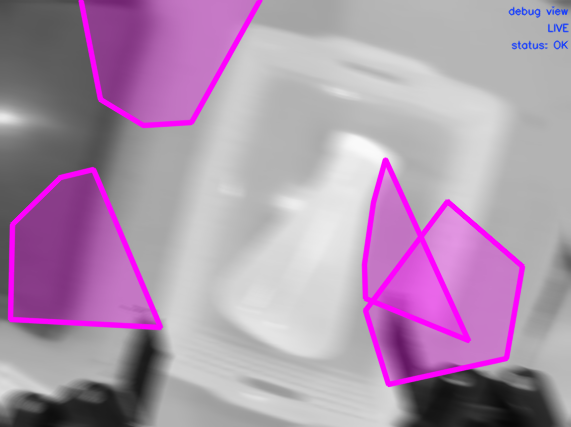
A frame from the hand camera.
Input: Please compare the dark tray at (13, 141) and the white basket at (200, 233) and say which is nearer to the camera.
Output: white basket
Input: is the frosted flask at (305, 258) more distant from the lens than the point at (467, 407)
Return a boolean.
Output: True
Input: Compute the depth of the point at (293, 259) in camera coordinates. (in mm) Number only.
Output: 302
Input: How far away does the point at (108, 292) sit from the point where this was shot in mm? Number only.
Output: 394
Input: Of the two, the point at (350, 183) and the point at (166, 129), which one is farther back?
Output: point at (166, 129)
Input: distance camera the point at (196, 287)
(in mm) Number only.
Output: 367
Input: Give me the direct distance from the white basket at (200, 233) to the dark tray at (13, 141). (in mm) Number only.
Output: 268
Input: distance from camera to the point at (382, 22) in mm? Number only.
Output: 349
